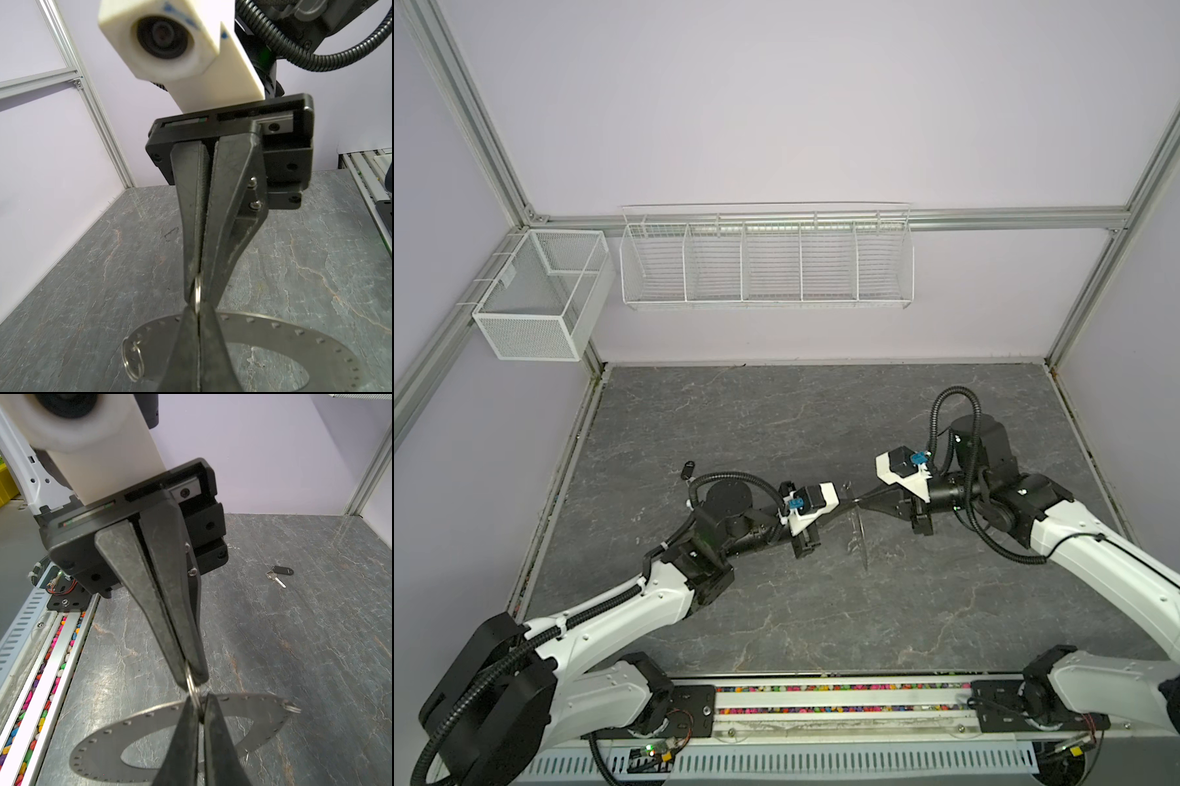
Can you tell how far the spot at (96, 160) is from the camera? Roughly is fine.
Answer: Roughly 760 mm
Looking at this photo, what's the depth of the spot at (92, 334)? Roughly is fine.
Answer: Roughly 378 mm
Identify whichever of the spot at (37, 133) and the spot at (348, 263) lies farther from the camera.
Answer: The spot at (37, 133)
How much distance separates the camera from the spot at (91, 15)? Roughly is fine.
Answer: Roughly 602 mm
